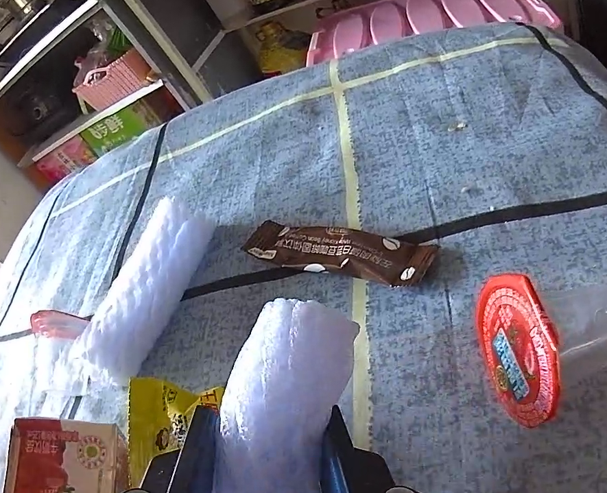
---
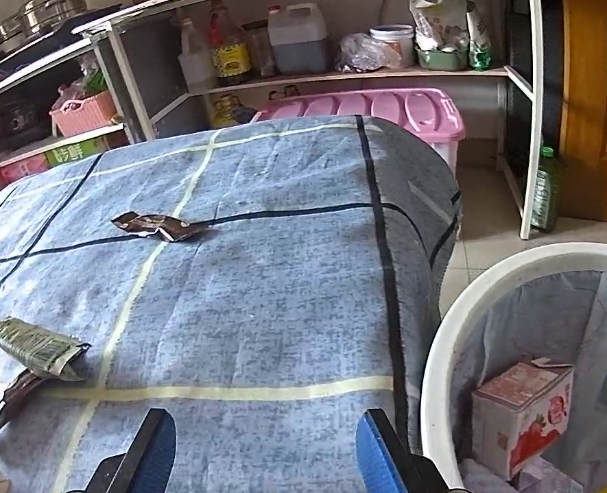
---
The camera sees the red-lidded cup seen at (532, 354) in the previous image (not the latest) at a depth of 0.100 metres.
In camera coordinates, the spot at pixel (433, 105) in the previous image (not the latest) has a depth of 0.239 metres.
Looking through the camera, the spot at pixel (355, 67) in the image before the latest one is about 0.299 metres away.
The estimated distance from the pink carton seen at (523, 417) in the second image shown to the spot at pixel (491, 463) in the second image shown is 0.035 metres.
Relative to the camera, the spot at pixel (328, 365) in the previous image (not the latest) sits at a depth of 0.112 metres.
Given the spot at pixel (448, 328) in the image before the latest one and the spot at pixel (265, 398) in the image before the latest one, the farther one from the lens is the spot at pixel (448, 328) in the image before the latest one.
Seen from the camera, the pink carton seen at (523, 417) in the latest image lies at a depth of 0.200 metres.
